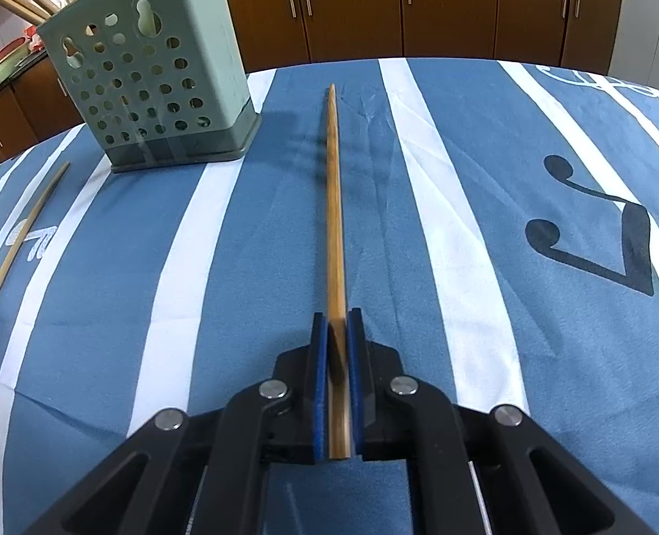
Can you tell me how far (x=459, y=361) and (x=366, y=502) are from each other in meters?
0.063

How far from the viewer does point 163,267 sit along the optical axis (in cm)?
16.6

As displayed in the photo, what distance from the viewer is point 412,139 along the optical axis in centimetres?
20.4

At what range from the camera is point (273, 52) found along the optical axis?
3.670 ft

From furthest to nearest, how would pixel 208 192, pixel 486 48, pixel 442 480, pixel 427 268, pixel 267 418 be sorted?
pixel 486 48, pixel 208 192, pixel 427 268, pixel 267 418, pixel 442 480

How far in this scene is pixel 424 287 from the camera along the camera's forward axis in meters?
0.140

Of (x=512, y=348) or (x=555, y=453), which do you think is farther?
(x=512, y=348)

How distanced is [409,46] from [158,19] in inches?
51.62

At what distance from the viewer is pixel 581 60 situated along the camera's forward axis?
1063 mm

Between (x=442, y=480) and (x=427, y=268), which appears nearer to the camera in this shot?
(x=442, y=480)

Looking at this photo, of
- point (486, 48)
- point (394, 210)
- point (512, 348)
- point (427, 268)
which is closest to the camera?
point (512, 348)

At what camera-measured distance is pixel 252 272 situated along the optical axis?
0.156 metres

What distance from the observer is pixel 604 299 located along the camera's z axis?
0.393ft

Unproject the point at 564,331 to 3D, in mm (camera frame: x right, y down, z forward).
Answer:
(99, 29, 116)

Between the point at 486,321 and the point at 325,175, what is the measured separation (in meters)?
0.120

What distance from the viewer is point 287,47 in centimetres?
110.7

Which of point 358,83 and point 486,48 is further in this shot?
point 486,48

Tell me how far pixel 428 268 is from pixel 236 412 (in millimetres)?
105

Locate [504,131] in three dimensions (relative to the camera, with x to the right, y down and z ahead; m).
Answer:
(0.124, -0.094, 0.202)

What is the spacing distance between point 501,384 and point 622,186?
170mm

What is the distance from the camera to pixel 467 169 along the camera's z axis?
0.595 ft

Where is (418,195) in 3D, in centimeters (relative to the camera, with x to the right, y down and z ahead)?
(4.7, -3.8, 17.3)

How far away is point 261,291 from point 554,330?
13.0 centimetres
